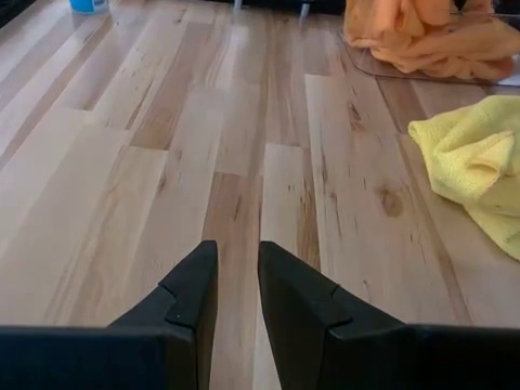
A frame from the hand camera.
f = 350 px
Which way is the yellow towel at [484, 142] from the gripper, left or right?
From what I can see, right.
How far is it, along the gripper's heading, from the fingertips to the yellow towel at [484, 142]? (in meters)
Still 0.149 meters.
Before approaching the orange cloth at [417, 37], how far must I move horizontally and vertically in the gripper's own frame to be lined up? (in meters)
The gripper should go 0.234 meters to the right and 0.094 meters up.
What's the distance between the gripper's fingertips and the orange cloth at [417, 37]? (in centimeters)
Looks like 43.4 centimeters.
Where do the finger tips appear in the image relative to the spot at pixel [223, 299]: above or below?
The finger tips appear above the spot at pixel [223, 299] in the image.
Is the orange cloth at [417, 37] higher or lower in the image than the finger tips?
In the image, the orange cloth at [417, 37] appears higher than the finger tips.
